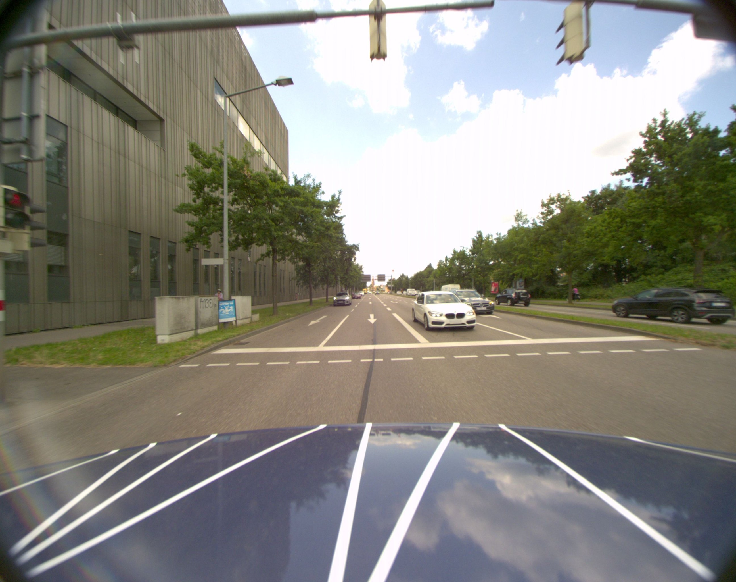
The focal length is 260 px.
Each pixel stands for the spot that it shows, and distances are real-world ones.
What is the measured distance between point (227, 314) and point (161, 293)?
8.70m

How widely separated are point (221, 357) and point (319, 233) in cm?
1177

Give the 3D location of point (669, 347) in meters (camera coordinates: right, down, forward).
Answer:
(7.40, 1.32, 6.38)

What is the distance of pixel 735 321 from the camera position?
977cm

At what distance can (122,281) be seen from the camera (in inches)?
522

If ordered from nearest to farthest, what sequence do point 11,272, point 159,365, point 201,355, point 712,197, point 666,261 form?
point 159,365 → point 201,355 → point 11,272 → point 712,197 → point 666,261

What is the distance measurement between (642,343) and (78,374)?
1357cm

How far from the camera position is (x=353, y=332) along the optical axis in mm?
10523

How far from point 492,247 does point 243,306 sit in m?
33.1

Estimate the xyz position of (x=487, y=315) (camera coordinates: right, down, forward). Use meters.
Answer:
(6.70, 1.20, 14.71)

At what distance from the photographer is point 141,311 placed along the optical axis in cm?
1434

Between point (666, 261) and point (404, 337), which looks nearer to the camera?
point (404, 337)

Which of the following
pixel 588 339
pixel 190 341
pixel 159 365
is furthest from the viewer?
pixel 190 341

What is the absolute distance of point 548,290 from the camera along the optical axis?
37.8 meters

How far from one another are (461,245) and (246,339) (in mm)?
48307

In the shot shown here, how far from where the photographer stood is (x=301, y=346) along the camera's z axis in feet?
26.3

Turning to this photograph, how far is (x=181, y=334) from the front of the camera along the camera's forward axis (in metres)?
7.88

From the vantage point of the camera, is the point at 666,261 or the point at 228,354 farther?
the point at 666,261

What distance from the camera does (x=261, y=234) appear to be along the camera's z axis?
14.3 metres

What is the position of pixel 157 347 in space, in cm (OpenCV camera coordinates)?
(-600, 153, 732)

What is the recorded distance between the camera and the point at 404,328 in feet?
35.7

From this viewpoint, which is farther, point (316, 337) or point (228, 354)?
point (316, 337)

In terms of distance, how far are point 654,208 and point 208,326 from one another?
80.1 feet
